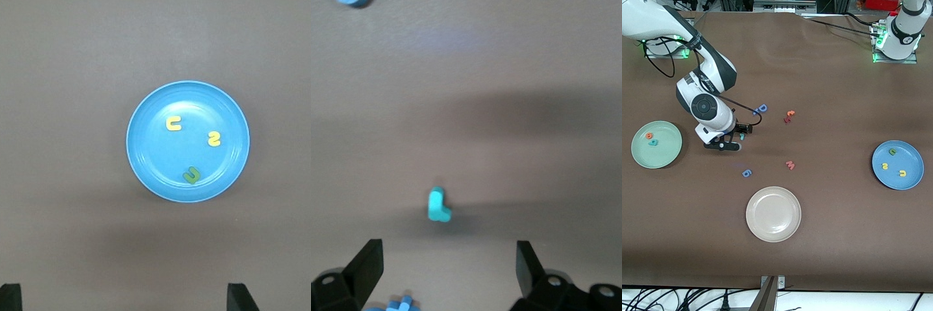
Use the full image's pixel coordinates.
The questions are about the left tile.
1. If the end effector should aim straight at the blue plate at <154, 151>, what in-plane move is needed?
Depth aside, aligning with the blue plate at <154, 151> needs a move of 2.1 cm right and 3.9 cm up.
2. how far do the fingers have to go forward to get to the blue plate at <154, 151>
The fingertips would draw level with the blue plate at <154, 151> after a forward move of 42.4 cm.
